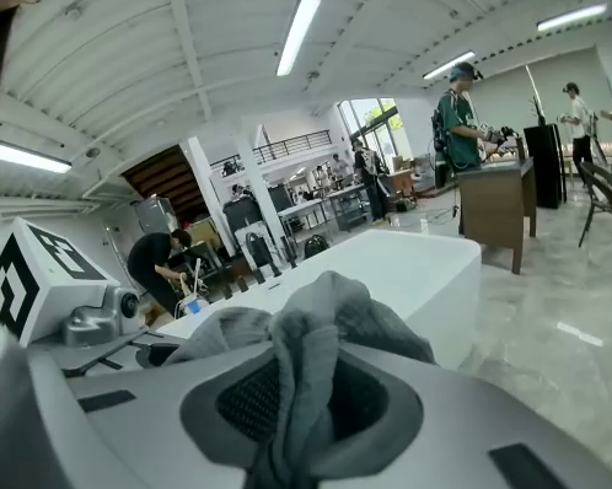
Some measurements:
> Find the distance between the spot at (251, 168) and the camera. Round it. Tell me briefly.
Relative to the camera, the spot at (251, 168) sits at a depth of 283 centimeters.
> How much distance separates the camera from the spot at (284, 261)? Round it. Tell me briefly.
The range from the camera to the spot at (284, 261) is 292 centimeters.
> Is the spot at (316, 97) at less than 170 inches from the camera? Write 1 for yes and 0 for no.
1
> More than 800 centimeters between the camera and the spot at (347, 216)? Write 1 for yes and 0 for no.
0
